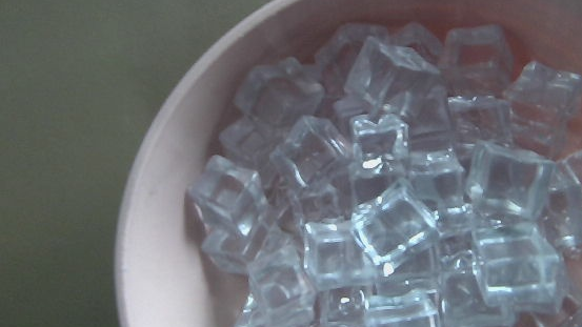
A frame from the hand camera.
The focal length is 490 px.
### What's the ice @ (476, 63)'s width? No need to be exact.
Approximately 29 millimeters

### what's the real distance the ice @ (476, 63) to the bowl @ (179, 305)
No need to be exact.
Approximately 144 millimeters

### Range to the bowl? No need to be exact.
Approximately 179 millimeters

